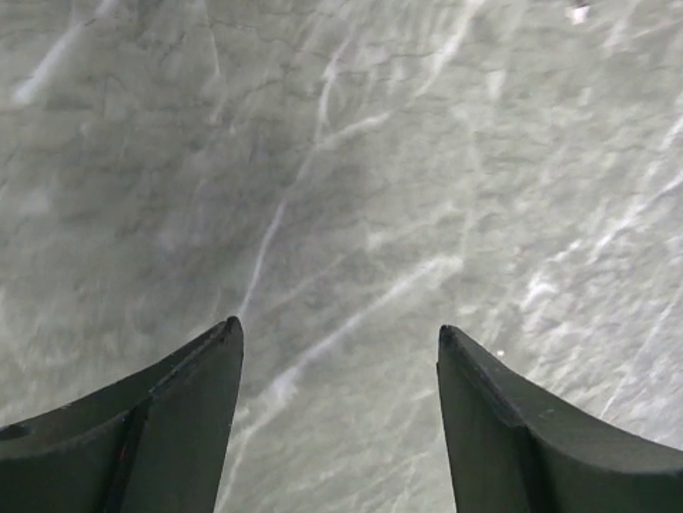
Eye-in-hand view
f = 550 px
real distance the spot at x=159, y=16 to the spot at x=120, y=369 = 10.7 cm
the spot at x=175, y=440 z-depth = 9.9 cm
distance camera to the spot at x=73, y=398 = 17.4 cm
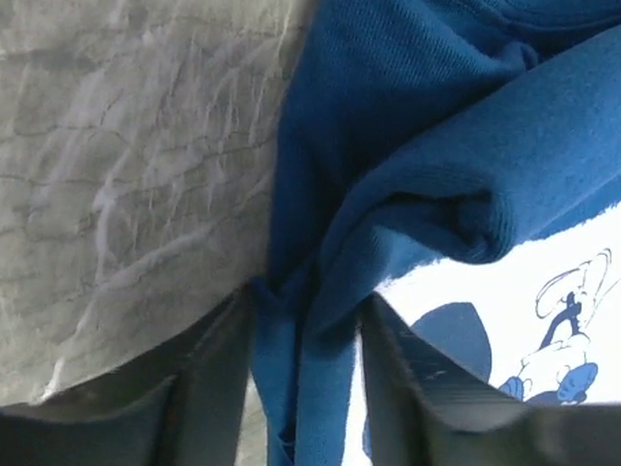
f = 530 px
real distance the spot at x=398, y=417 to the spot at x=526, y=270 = 12.6 cm
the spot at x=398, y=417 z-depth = 7.1 cm
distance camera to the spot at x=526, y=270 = 18.0 cm
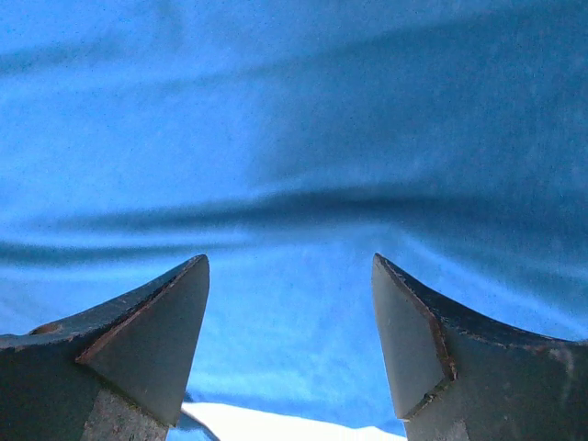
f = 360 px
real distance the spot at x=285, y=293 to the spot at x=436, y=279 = 8.7 cm
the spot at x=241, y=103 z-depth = 15.2 cm
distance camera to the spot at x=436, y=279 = 18.2 cm
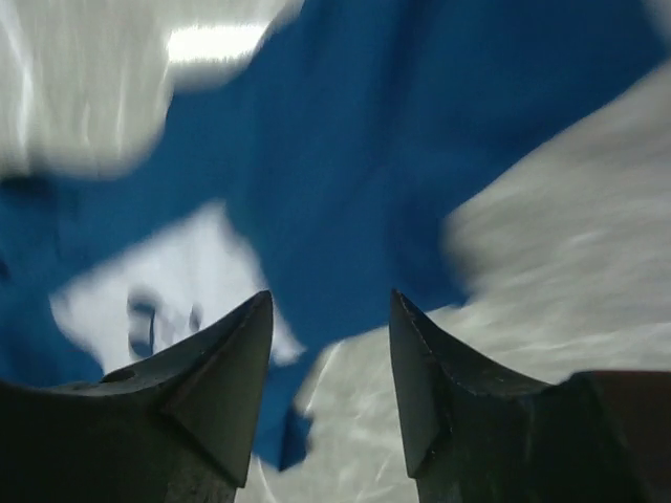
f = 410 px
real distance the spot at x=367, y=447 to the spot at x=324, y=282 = 16.4 cm
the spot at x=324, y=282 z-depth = 25.4 cm
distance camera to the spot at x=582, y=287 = 22.9 cm
